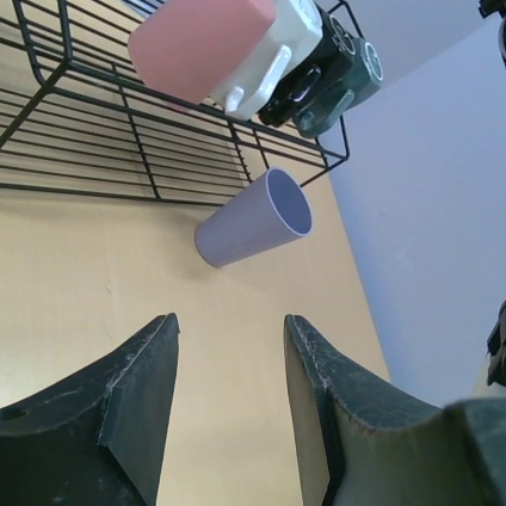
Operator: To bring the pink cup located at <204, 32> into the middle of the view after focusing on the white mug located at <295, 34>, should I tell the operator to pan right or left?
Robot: left
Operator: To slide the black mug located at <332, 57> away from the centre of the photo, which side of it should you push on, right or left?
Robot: left
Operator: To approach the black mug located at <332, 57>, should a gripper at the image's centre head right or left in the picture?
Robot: right
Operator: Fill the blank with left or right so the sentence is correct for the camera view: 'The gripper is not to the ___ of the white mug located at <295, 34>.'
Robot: right
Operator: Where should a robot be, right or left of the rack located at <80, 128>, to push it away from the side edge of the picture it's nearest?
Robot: left
